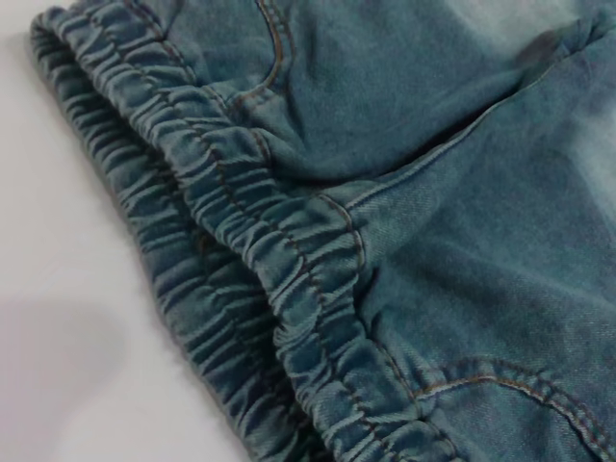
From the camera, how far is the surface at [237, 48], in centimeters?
27.0 centimeters
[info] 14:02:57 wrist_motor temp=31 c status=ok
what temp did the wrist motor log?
31 c
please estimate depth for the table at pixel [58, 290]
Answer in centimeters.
19.2 centimeters
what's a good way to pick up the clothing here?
pinch the waistband and lift
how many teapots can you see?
none
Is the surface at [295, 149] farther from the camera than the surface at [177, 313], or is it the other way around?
the surface at [295, 149]
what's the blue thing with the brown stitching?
a pair of denim pants or shorts
